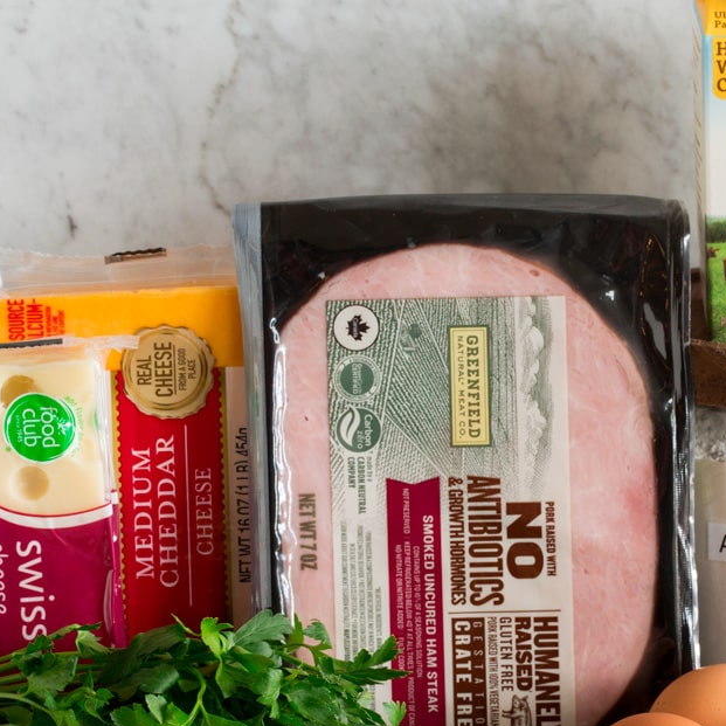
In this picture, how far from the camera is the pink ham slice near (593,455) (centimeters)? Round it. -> 70 centimeters from the camera.
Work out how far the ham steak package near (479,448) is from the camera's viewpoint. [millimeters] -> Maybe 693 millimeters.
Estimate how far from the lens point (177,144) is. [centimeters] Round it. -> Close to 78 centimeters.
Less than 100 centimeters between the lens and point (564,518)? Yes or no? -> Yes
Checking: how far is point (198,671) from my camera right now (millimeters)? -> It's 634 millimeters away.
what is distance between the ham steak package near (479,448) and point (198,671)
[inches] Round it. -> Best guess: 5 inches.
